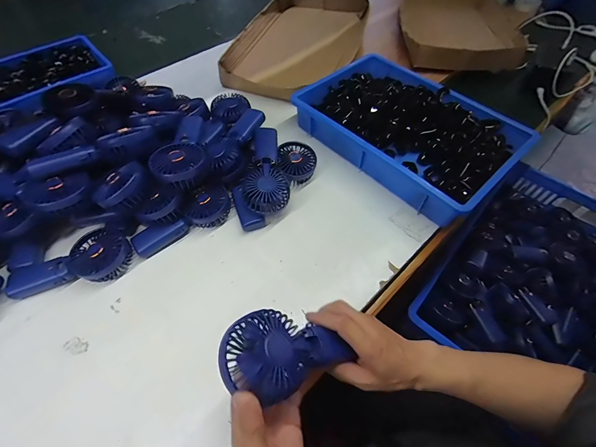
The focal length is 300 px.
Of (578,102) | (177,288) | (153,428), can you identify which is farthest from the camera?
(578,102)

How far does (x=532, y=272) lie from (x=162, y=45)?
1.310 metres

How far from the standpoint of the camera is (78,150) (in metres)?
0.471

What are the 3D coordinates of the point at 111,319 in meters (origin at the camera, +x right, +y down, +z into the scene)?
(-0.291, 0.150, 0.467)

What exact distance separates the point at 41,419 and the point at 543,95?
1258 millimetres

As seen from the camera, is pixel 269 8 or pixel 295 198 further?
pixel 269 8

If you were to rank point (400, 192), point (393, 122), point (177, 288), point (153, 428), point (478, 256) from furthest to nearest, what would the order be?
point (478, 256)
point (393, 122)
point (400, 192)
point (177, 288)
point (153, 428)

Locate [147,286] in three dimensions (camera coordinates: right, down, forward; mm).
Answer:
(-254, 107, 506)

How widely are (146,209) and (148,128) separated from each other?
5.52 inches

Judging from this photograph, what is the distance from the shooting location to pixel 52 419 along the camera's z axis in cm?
39.4

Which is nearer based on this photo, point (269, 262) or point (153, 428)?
point (153, 428)

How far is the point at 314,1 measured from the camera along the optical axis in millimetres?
1105

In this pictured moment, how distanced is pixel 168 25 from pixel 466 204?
1.201 metres

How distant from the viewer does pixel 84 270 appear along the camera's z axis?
18.95 inches

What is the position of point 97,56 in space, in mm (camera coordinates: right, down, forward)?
(-595, -498, 892)

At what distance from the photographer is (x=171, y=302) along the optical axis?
1.606 feet

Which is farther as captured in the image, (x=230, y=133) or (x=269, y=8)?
(x=269, y=8)

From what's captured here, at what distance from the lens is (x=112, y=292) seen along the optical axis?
1.619 feet

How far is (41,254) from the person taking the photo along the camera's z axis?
0.516 metres

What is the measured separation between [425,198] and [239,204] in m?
0.340

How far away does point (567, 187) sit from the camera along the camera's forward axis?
928mm

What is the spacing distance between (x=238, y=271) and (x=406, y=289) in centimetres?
40.8

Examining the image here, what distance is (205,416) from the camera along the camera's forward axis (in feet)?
1.286
